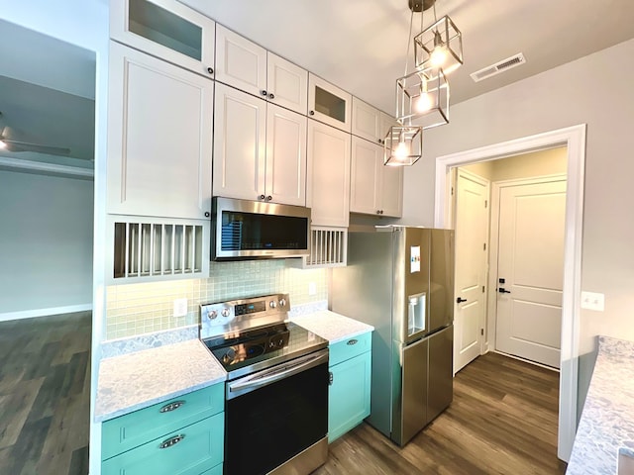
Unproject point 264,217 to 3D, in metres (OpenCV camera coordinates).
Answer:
(-0.33, -0.13, 1.72)

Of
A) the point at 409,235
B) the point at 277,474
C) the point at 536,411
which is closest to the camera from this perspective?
the point at 277,474

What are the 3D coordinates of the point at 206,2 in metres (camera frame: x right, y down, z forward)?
(-0.60, -1.28, 1.45)

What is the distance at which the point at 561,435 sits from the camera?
188 centimetres

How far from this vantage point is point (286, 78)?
6.24 ft

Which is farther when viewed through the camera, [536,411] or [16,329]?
[16,329]

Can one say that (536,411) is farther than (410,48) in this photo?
Yes

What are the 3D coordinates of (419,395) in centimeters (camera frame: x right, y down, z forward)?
(81, 125, 211)

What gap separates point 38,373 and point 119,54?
3.57m

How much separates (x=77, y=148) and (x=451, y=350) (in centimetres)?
542

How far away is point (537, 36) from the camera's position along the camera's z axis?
1.60 meters

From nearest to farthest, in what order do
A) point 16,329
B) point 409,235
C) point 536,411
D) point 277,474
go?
point 277,474, point 409,235, point 536,411, point 16,329

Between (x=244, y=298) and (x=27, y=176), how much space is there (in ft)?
18.5

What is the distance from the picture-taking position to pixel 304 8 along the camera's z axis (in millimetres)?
1467

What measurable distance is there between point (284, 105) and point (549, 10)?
5.09 feet

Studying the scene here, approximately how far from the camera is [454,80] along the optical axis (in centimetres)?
209

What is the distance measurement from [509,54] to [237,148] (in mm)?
1908

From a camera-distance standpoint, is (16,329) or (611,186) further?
(16,329)

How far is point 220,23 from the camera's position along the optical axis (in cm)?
159

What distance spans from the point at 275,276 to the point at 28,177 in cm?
566

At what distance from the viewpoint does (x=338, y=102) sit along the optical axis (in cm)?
230

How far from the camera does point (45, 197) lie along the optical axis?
4.96m

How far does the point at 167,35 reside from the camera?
154 cm
